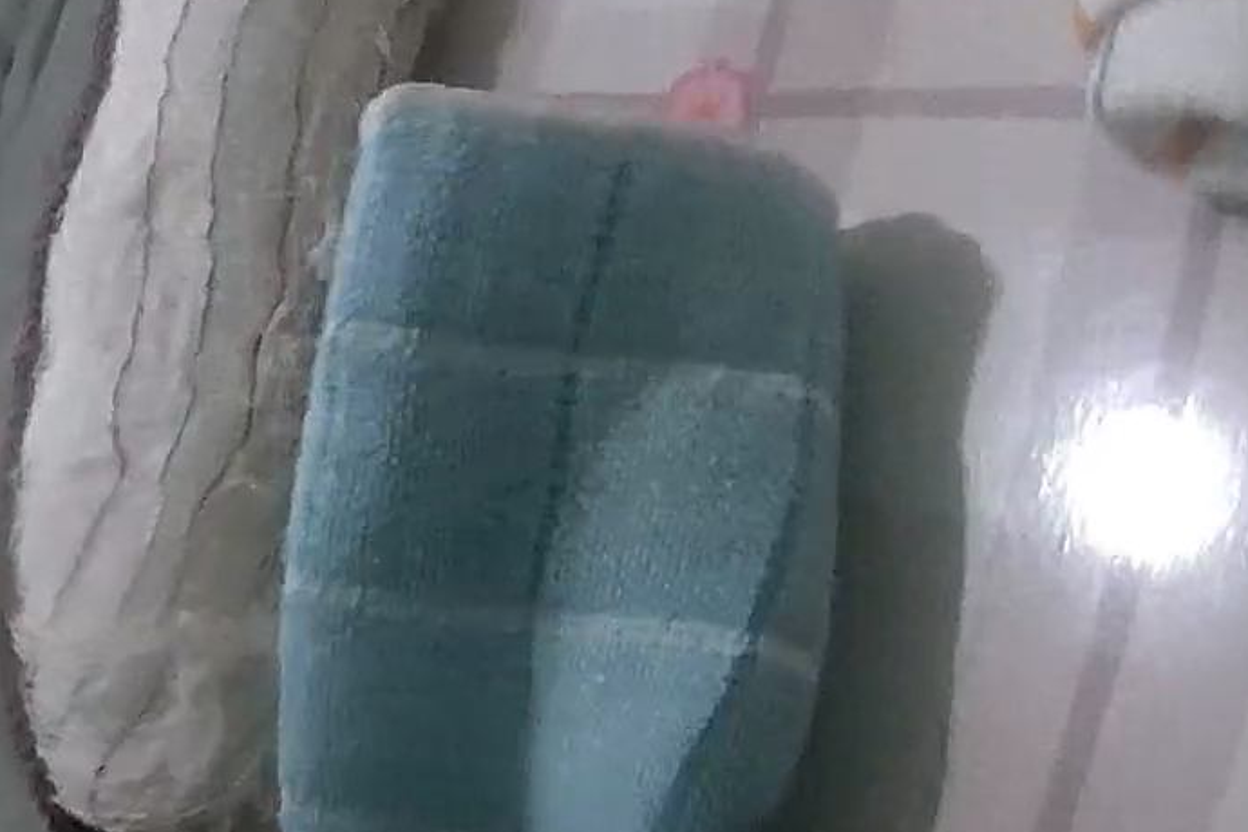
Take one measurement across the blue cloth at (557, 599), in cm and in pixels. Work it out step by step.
True size ≈ 5.9 cm
Edge pixels: (286, 557), (824, 641)
Size in the image = √((824 - 286)² + (641 - 557)²) = 545 px
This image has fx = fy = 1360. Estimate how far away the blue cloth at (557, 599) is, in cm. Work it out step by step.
Depth = focal length × true size / size in the image = 1360 × 5.9 / 545 = 14.7 cm
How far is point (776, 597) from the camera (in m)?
0.14
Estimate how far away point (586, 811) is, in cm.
14.3
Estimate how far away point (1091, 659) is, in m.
0.15
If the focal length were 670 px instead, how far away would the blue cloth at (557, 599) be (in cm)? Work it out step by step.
Depth = focal length × true size / size in the image = 670 × 5.9 / 545 = 7.3 cm
